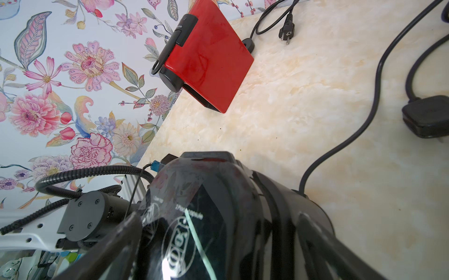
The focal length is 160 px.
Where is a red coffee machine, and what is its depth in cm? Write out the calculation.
Position in the image: (208, 61)
Edge pixels: (173, 33), (244, 77)
Apparent size = sqrt((244 - 173)^2 + (77 - 33)^2) = 84 px
True size ≈ 21.1 cm
Distance from the camera = focal length * true size / apparent size = 160 * 21.1 / 84 = 40.2 cm
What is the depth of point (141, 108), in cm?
67.3
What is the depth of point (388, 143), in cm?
21.9
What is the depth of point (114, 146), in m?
0.652
